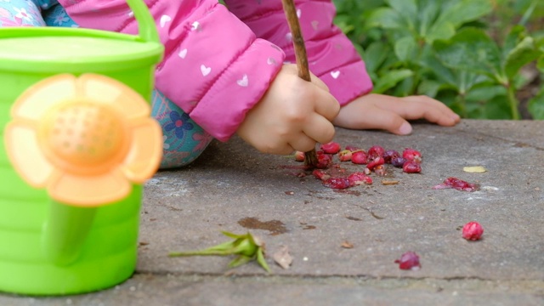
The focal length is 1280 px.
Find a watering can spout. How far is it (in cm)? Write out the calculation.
Location: (66, 232)
Edges: (54, 263), (76, 206)
Size in pixels = sqrt((76 - 54)^2 + (263 - 206)^2) = 61 px
Physical size ≈ 3.2 cm
Distance = focal length * physical size / size in pixels = 1280 * 3.2 / 61 = 67.1 cm
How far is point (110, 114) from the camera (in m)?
0.634
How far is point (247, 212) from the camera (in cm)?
81.8
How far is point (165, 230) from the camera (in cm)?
78.3
